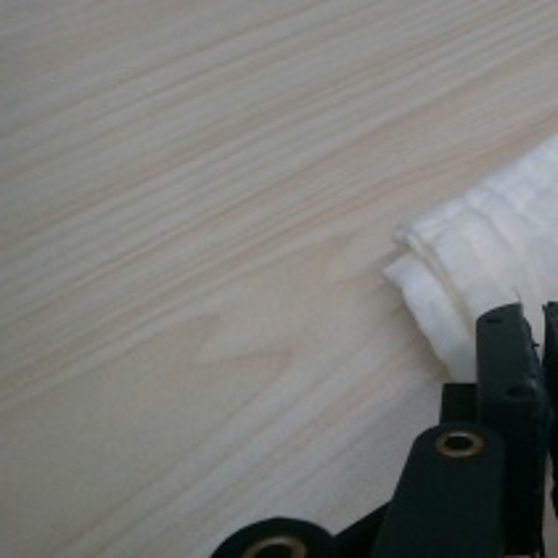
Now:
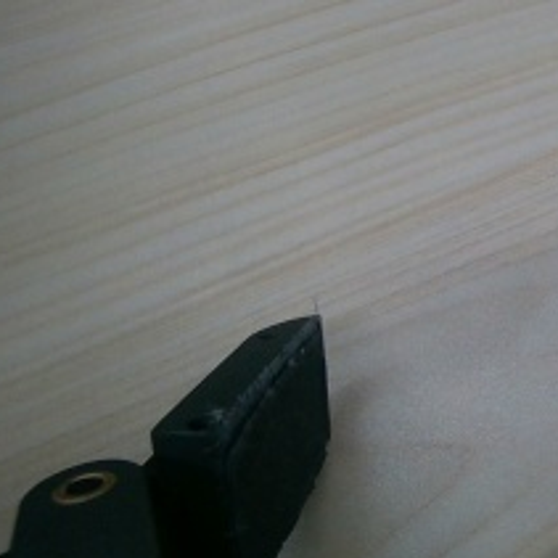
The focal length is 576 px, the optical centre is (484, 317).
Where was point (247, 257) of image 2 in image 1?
[120, 249]
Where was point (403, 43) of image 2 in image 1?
[245, 76]
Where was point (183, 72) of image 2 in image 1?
[66, 122]
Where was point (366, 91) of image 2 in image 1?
[215, 115]
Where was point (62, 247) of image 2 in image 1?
out of view
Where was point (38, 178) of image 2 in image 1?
out of view
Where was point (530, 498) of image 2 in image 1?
[334, 381]
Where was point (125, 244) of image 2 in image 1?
[22, 254]
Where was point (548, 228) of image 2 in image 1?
[355, 195]
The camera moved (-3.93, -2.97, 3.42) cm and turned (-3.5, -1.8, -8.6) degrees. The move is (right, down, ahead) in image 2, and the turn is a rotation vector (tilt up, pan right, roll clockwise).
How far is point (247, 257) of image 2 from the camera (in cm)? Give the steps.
Match in image 1: (120, 249)
Lens distortion: small
Without the rotation = (120, 249) rotated by (3.5, 1.8, 8.6) degrees = (157, 163)
Disparity in y = 163 − 257 = -94 px
Pixels from centre = 163 − 317 = -154 px
Depth = (focal length × move down − pixels from centre × move ahead) / disparity = (576 × (-2.97) − (-154) × 3.42) / (-94) = (-1710.72 − (-526.68)) / (-94) = -1184.04 / (-94) = 12.6 cm
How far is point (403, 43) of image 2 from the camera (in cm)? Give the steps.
Match in image 1: (245, 76)
Lens distortion: small
Without the rotation = (245, 76) rotated by (3.5, 1.8, 8.6) degrees = (301, 4)
Disparity in x = 301 − 403 = -102 px
Pixels from centre = 301 − 484 = -183 px
Depth = (focal length × move right − pixels from centre × move ahead) / disparity = (576 × (-3.93) − (-183) × 3.42) / (-102) = (-2263.68 − (-625.86)) / (-102) = -1637.82 / (-102) = 16.1 cm
